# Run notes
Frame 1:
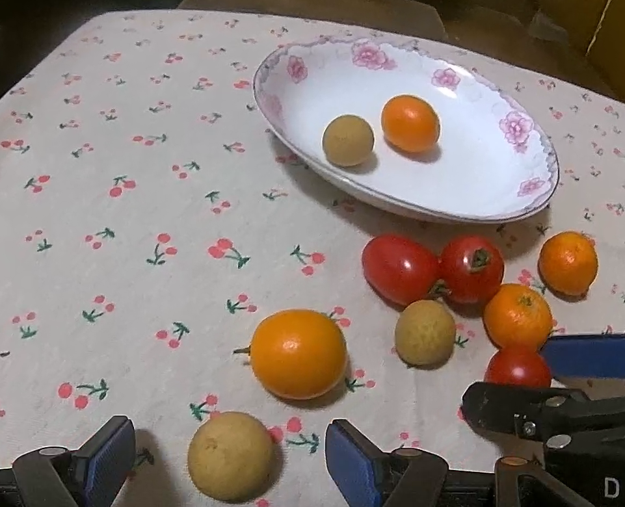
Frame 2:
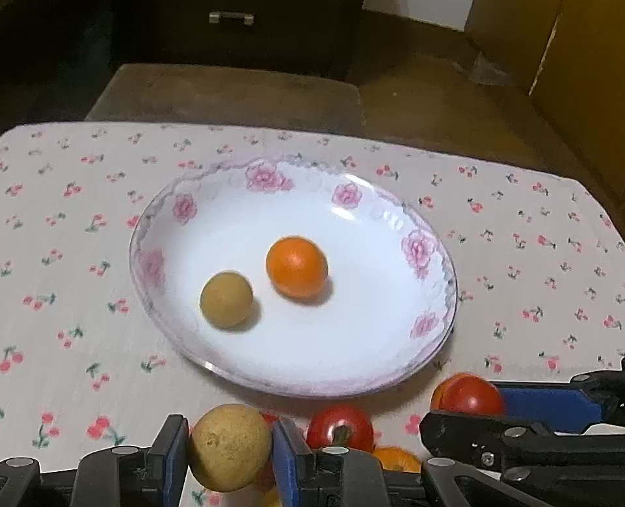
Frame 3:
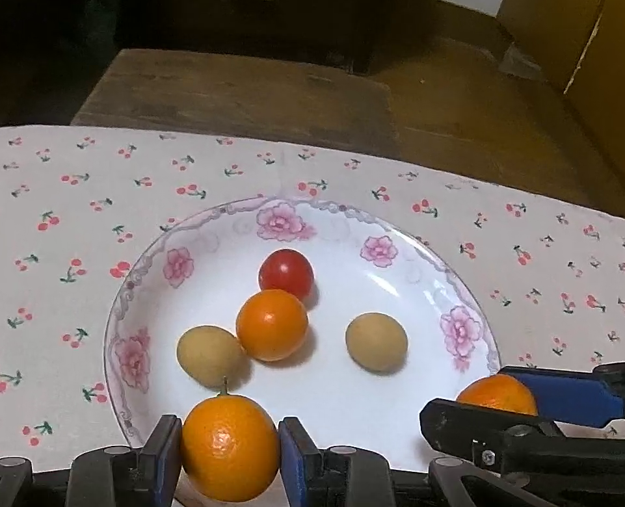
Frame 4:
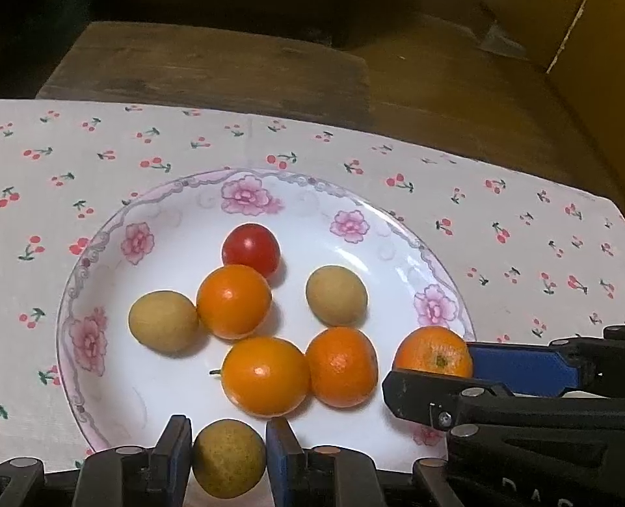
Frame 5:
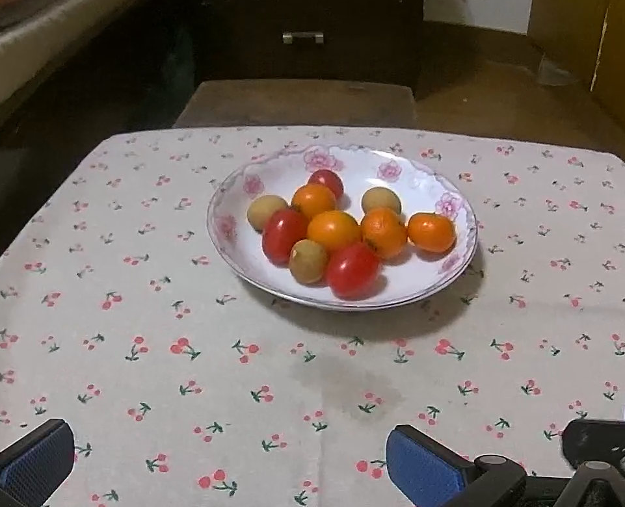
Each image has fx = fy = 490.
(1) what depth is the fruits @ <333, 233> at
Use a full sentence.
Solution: The range from the camera to the fruits @ <333, 233> is 12.3 inches.
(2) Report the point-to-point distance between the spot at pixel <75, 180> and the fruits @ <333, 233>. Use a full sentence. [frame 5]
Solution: Going straight from the spot at pixel <75, 180> to the fruits @ <333, 233> covers 10.5 inches.
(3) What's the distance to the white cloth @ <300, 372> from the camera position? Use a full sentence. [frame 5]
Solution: The range from the camera to the white cloth @ <300, 372> is 10.6 inches.
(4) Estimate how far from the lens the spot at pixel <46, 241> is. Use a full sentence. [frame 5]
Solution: The range from the camera to the spot at pixel <46, 241> is 13.8 inches.
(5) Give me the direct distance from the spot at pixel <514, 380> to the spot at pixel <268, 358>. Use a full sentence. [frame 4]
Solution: The Euclidean distance from the spot at pixel <514, 380> to the spot at pixel <268, 358> measures 3.9 inches.
